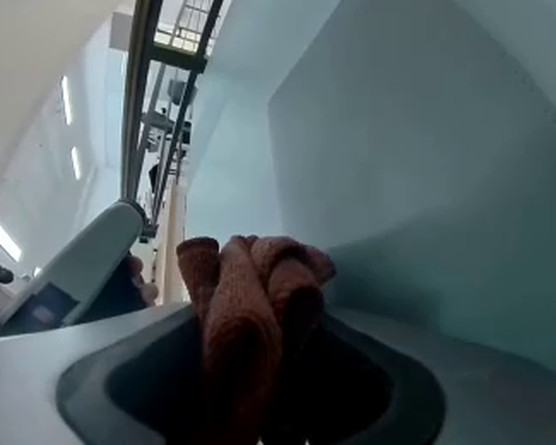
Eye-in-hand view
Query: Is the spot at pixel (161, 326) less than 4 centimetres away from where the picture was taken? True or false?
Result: False.
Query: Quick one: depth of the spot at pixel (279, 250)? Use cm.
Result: 9.9
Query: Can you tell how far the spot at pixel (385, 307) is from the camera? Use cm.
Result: 10.6
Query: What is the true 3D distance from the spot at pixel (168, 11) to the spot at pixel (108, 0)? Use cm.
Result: 144.1
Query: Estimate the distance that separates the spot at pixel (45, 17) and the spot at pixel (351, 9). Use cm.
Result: 441.9
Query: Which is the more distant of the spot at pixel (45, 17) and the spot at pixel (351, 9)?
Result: spot at pixel (45, 17)
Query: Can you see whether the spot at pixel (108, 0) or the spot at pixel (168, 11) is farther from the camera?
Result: spot at pixel (168, 11)
